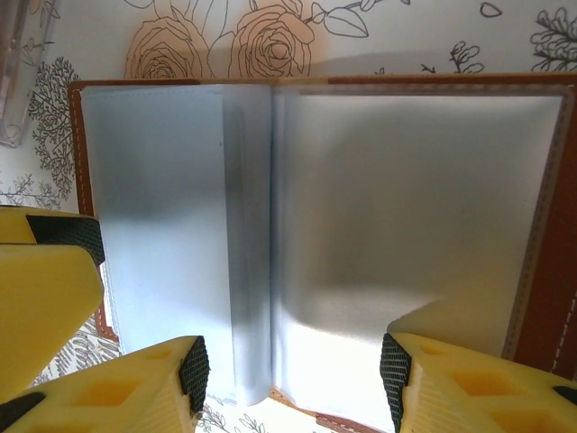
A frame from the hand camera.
depth reading for pixel [305, 212] ... 9.5 cm.
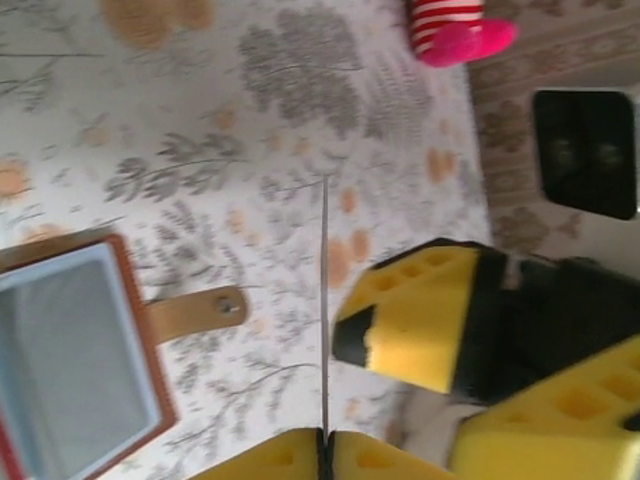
depth reading for pixel [491, 149] ... 73.9 cm.
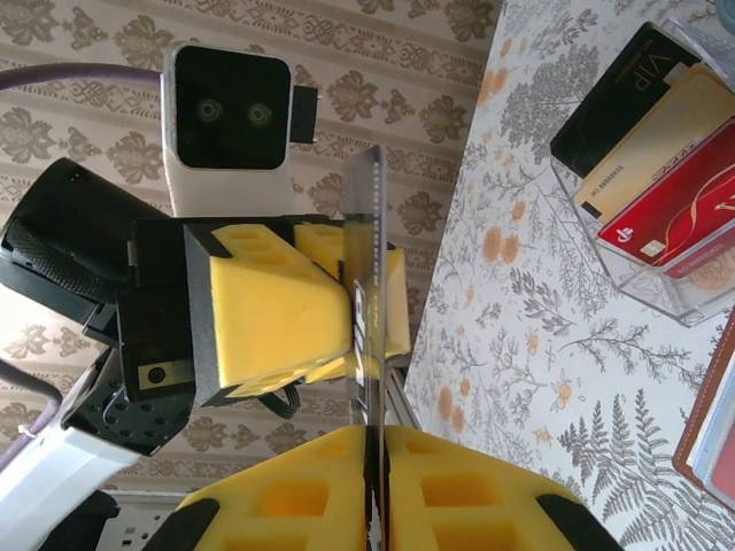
depth reading for pixel [86, 282] ... 21.4 cm.
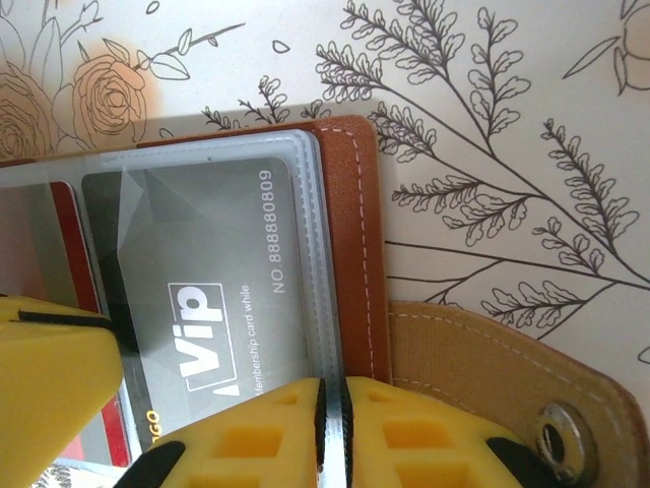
depth reading for pixel [216, 370] ... 10.0 cm.
